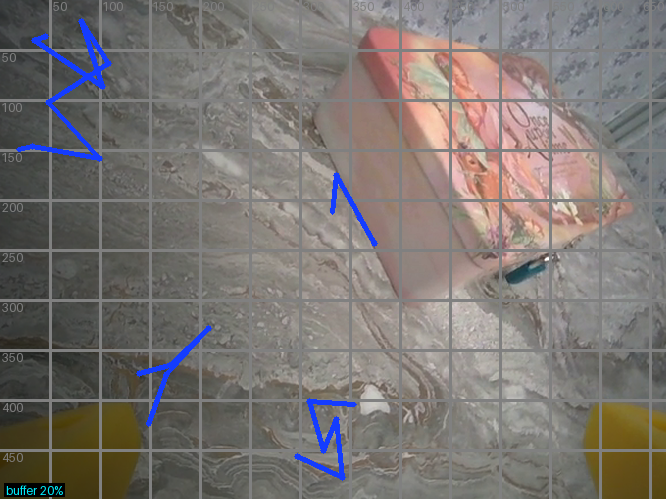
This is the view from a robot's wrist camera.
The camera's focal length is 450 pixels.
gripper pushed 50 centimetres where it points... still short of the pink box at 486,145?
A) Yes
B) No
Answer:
B) No
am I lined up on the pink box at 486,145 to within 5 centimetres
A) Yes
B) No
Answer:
B) No
